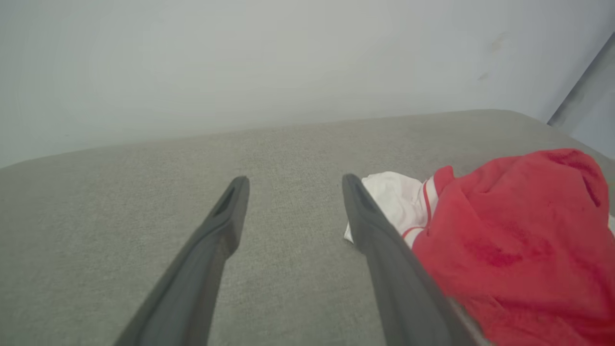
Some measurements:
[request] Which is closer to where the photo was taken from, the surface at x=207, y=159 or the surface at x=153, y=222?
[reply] surface at x=153, y=222
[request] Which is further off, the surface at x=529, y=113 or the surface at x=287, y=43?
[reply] surface at x=529, y=113
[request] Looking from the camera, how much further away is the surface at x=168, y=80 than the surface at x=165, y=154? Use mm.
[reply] 132
